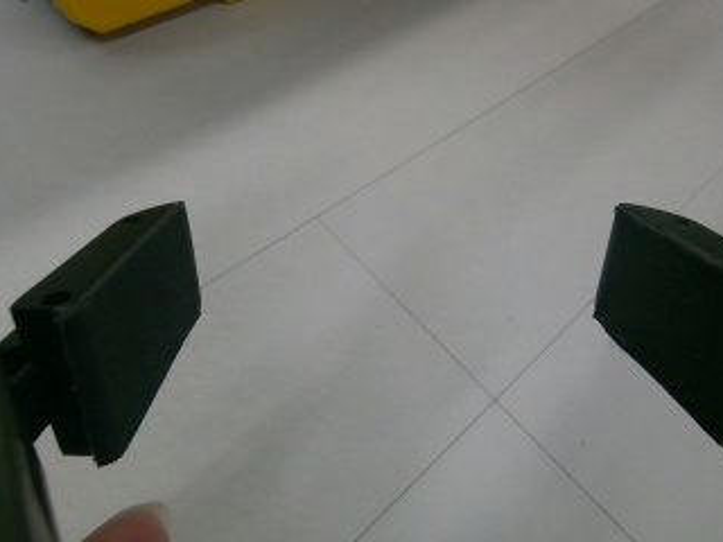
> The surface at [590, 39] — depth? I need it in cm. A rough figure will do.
28 centimetres.
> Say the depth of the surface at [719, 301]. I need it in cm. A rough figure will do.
7 centimetres.
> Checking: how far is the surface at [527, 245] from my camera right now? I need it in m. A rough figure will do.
0.19 metres.
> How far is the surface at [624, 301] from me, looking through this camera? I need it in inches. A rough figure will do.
3 inches.
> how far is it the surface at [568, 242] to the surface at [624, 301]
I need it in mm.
116 millimetres.
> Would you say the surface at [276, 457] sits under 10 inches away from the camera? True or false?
True.
